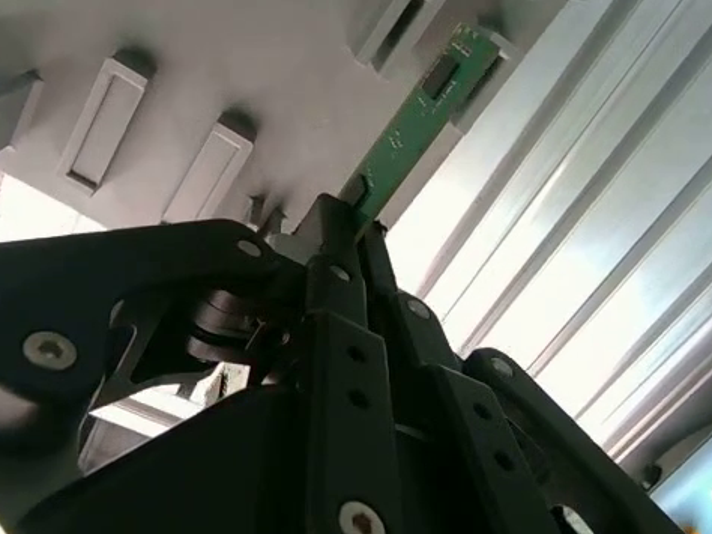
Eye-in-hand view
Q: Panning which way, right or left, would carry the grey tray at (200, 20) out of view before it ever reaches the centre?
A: right
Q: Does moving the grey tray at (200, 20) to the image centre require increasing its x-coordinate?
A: yes
